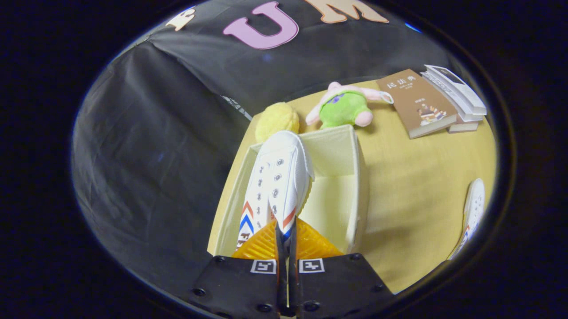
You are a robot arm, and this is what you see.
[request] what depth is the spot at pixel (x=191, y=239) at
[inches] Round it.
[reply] about 21 in
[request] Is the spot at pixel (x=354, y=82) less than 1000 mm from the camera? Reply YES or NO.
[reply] YES
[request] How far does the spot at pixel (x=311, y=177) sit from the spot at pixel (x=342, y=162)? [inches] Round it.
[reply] about 5 in
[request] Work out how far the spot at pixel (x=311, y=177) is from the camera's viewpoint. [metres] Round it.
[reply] about 0.16 m
